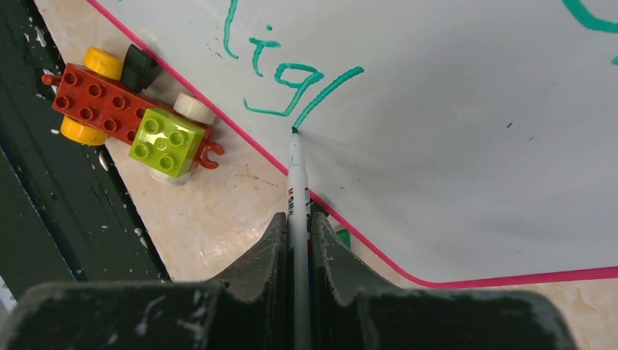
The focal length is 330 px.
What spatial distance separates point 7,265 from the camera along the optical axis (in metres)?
0.256

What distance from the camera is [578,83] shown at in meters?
0.097

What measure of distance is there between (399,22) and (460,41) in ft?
0.070

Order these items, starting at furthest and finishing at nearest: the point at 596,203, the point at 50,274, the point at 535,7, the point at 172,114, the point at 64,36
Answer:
the point at 50,274, the point at 64,36, the point at 172,114, the point at 596,203, the point at 535,7

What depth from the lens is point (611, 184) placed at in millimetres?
111

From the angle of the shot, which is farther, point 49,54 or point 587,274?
point 49,54

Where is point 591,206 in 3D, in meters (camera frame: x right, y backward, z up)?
(0.105, -0.120, -0.012)

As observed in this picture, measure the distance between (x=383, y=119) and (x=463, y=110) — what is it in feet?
0.112

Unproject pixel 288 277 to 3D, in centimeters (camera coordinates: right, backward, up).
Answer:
(-0.5, -7.8, -2.4)

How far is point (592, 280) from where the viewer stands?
0.258 meters

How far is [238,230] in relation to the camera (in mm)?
254

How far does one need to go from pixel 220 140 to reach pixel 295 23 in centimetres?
12.7

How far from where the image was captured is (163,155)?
19.3cm

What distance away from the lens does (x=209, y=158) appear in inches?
9.59

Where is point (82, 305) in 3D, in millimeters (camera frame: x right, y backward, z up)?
(-23, -33, -13)

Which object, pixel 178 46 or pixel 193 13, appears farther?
pixel 178 46

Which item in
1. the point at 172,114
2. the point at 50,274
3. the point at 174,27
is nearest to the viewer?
the point at 174,27

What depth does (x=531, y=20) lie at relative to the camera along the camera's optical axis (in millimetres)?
93

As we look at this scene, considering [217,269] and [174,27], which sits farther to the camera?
[217,269]

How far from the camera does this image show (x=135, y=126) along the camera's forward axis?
212 mm

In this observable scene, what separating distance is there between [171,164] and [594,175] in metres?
0.198

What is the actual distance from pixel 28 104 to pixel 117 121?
0.086 metres

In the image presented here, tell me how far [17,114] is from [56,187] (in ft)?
0.190
